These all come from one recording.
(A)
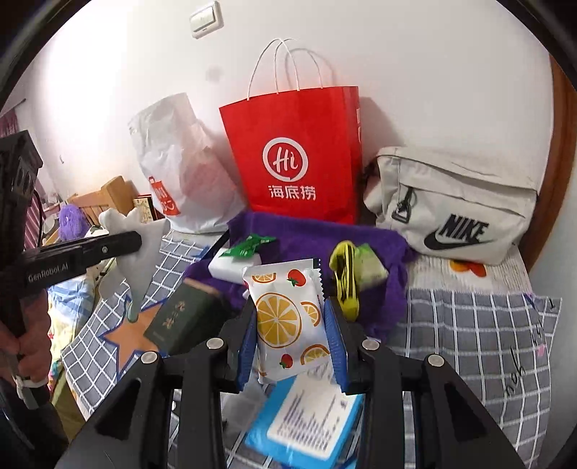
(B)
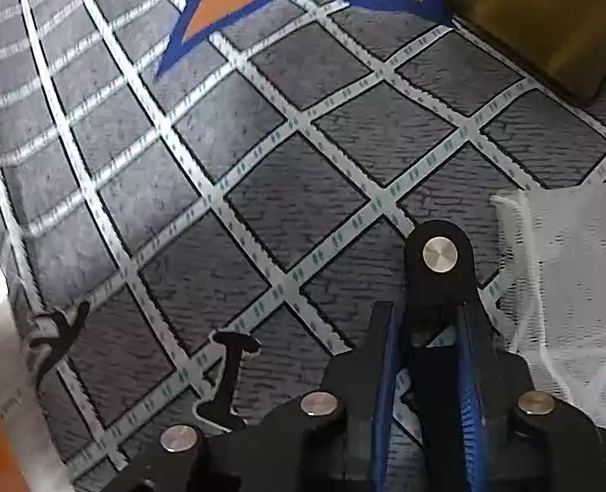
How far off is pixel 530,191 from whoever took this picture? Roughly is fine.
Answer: ~5 inches
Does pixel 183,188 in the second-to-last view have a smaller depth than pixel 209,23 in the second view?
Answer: no
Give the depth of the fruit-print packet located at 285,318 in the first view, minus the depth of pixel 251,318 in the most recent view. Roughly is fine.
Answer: -1 inch
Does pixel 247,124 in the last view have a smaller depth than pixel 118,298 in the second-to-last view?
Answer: yes
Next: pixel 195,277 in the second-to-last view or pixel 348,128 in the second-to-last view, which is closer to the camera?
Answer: pixel 348,128 in the second-to-last view
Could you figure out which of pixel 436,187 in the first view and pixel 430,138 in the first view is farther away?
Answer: pixel 430,138 in the first view
